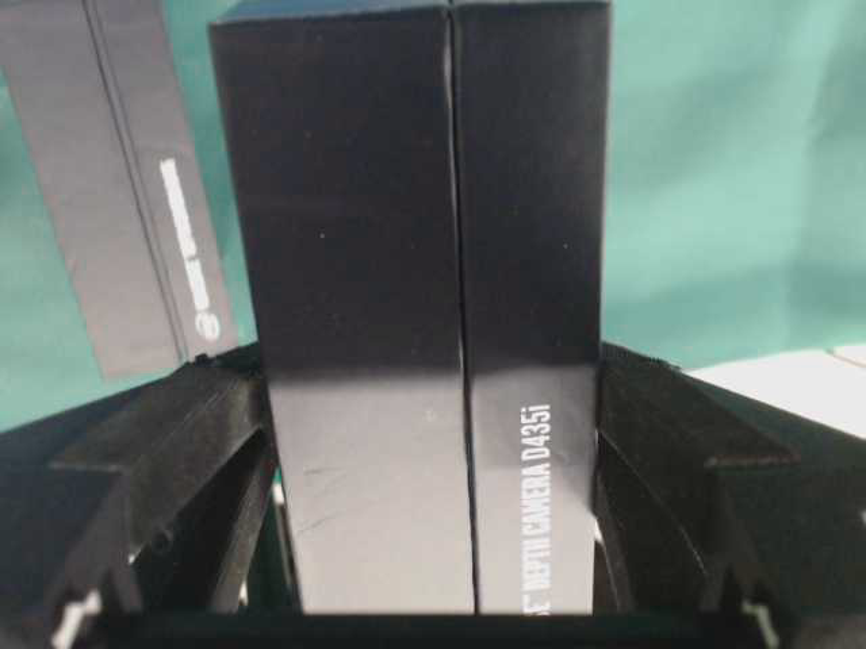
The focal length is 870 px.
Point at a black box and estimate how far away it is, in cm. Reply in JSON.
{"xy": [334, 88], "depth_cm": 11.5}
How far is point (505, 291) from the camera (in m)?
0.13
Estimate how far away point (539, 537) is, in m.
0.15
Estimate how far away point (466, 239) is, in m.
0.13
